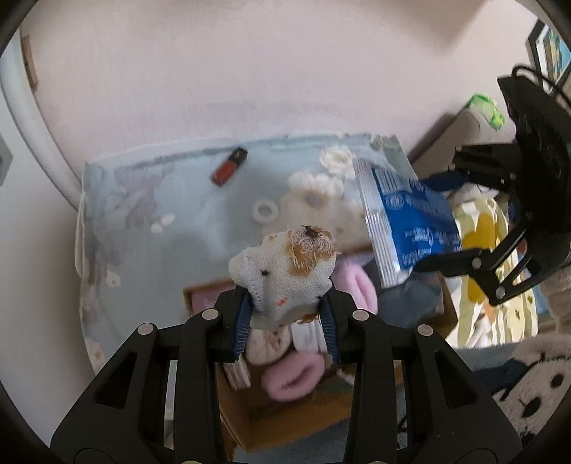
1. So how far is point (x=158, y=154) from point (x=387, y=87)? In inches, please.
About 18.0 in.
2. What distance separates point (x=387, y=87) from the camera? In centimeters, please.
It's about 34.2 cm away.
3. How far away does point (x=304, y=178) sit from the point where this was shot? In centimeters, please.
42.8 cm or so.
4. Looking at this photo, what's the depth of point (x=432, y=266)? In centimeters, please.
Maybe 13.7 cm.
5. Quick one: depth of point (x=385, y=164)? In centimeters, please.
Somewhere near 50.6 cm.
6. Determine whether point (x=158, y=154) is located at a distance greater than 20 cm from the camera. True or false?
true
